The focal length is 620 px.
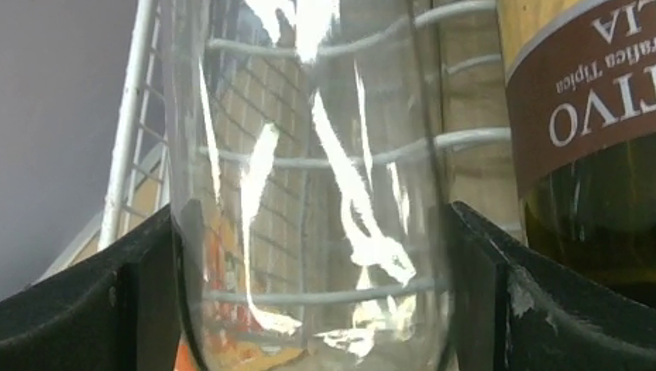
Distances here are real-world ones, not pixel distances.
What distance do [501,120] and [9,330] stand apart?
0.823 ft

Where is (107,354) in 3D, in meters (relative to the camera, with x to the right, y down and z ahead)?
(-0.033, 0.025, 0.092)

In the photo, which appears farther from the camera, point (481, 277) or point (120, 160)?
point (120, 160)

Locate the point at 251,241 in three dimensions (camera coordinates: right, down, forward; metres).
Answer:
(-0.017, 0.013, 0.141)

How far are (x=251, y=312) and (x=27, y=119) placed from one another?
0.25 meters

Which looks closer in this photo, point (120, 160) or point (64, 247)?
point (120, 160)

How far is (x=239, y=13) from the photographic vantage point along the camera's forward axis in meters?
0.15

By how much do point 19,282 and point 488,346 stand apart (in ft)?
1.21

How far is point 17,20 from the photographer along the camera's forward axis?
0.975 ft

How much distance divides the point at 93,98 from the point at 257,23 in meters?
0.23

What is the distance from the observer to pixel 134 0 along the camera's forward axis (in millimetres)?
337

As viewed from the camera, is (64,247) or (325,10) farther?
(64,247)

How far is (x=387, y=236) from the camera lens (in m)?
0.15

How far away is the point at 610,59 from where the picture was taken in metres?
0.10

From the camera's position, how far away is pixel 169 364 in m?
0.13

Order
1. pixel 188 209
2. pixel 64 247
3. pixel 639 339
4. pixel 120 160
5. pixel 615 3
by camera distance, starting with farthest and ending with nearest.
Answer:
pixel 64 247, pixel 120 160, pixel 188 209, pixel 615 3, pixel 639 339

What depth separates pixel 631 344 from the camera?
0.07 m

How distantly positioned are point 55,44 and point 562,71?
0.28 meters

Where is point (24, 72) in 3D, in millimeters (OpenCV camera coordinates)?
(-159, -59, 316)

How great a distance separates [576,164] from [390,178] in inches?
2.03

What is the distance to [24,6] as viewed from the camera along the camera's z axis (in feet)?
0.97

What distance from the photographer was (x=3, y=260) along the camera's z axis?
0.38 m

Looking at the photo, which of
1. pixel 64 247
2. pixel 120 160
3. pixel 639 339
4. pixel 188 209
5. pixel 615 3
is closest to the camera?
pixel 639 339
